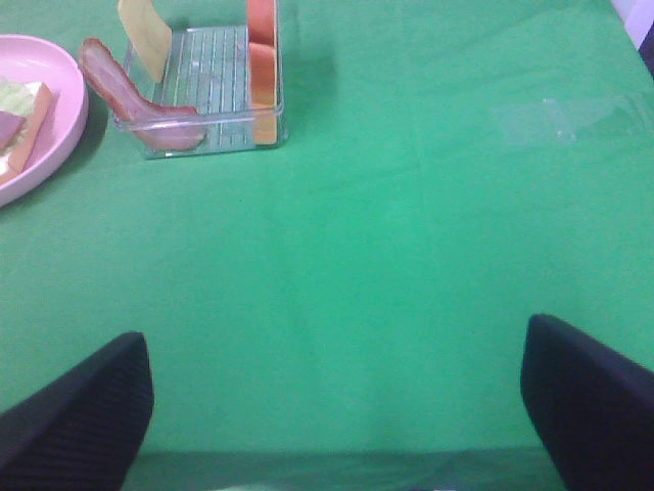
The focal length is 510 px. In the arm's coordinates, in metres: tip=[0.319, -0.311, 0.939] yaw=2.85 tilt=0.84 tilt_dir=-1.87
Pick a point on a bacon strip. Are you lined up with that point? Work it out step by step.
Bacon strip: at (103, 72)
Spot straight below the gripper: (314, 438)
Offset right in the image ≈ -0.158 m
Offset up in the image ≈ 0.249 m
Image right, in the arm's axes = (cos(yaw), sin(yaw)) = (cos(2.85), sin(2.85)) = (-0.958, 0.287)
Image up, in the arm's axes = (-sin(yaw), cos(yaw)) = (-0.287, -0.958)
Move = offset right × image right + offset up × image up = -0.158 × (-0.958, 0.287) + 0.249 × (-0.287, -0.958) = (0.080, -0.284) m
Target = tip + move = (0.319, -0.311) + (0.080, -0.284) = (0.399, -0.595) m
Length of the move = √(0.080² + (-0.284)²) = 0.295 m
Lined up (within 0.02 m)? 0.295 ≥ 0.02, so no
